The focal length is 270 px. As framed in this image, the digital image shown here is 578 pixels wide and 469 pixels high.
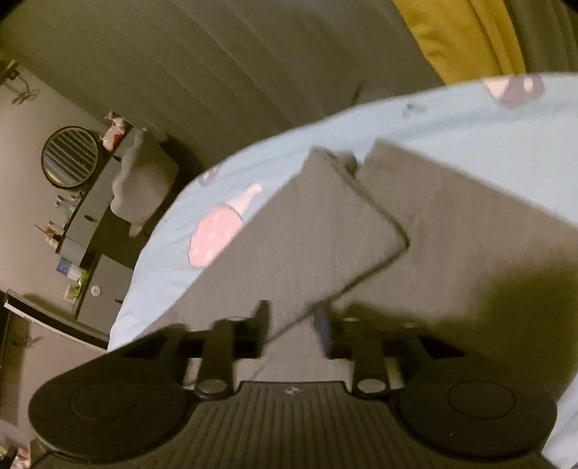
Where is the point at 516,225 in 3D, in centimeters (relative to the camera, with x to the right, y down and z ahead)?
(14.0, -1.3, 12.7)

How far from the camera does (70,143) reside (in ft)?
3.932

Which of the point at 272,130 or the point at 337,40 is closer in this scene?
the point at 337,40

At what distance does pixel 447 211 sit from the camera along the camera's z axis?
16.6 centimetres

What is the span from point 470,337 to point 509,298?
32mm

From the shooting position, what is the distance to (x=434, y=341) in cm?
7.5

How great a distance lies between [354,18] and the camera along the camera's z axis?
0.522m

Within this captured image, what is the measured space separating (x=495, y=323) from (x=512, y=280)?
0.090ft

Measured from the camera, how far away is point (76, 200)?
1215 millimetres

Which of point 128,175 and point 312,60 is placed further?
point 128,175

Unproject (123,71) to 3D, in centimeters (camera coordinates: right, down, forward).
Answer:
(-79.3, -81.8, 88.2)

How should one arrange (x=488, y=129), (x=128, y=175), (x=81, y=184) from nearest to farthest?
(x=488, y=129) → (x=128, y=175) → (x=81, y=184)

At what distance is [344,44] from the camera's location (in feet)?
2.013

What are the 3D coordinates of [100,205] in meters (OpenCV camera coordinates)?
(-0.996, -0.215, 1.141)

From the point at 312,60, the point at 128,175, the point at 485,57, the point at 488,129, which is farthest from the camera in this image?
the point at 128,175

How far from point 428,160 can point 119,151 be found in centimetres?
153.2

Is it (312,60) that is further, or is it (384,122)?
(312,60)

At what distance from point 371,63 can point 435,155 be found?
25.84 inches

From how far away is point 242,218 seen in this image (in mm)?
345

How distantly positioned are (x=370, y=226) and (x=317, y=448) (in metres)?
0.167

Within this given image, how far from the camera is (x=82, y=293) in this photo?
3.509 ft

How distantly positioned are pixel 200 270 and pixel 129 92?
125.3 centimetres

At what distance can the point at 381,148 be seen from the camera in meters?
0.220
